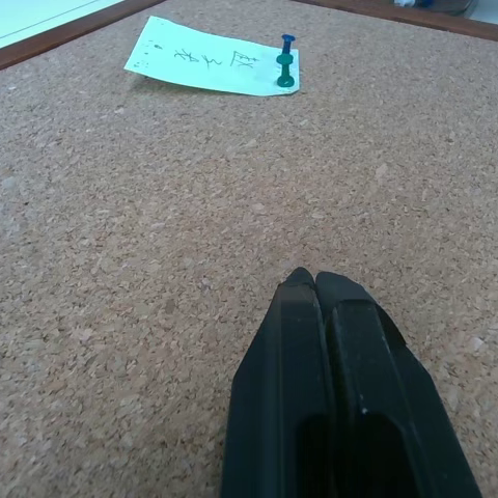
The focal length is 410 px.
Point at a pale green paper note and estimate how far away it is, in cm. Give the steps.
Location: (213, 71)
Edges: (134, 47), (299, 69)
Size in the image = √((299 - 134)² + (69 - 47)²) = 166 px
Real size ≈ 7.8 cm
Depth = focal length × real size / size in the image = 410 × 7.8 / 166 = 19.3 cm
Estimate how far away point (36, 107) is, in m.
0.174
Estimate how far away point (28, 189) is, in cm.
13.8
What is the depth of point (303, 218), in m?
0.129
